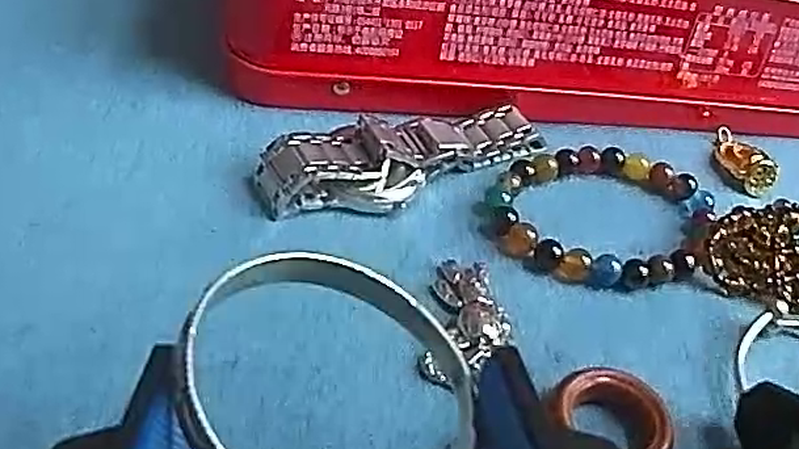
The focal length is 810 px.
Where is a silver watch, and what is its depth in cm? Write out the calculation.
Pixel: (371, 163)
Edge pixels: (394, 125), (401, 206)
Size in pixels = sqrt((401 - 394)**2 + (206 - 125)**2) = 81 px
Real size ~ 2.2 cm
Distance from the camera = focal length * real size / size in pixels = 810 * 2.2 / 81 = 22.0 cm
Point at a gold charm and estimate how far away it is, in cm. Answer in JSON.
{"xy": [751, 170], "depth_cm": 23.2}
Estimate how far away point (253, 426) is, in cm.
15.2
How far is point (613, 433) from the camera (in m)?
0.158
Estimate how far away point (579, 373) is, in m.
0.163
